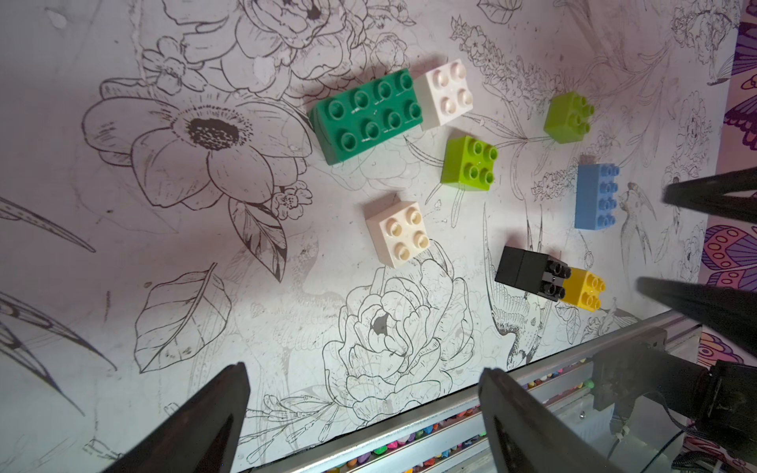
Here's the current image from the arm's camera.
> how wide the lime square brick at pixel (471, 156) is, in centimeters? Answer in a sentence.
To fit around the lime square brick at pixel (471, 156), the fingers should spread 3.6cm.
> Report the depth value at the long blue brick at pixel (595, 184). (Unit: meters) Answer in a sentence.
In camera coordinates, the long blue brick at pixel (595, 184) has a depth of 0.271m.
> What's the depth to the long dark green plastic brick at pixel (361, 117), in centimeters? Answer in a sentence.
Looking through the camera, the long dark green plastic brick at pixel (361, 117) is about 15.0cm away.
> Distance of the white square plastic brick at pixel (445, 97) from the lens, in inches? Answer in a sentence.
Looking through the camera, the white square plastic brick at pixel (445, 97) is about 6.8in away.
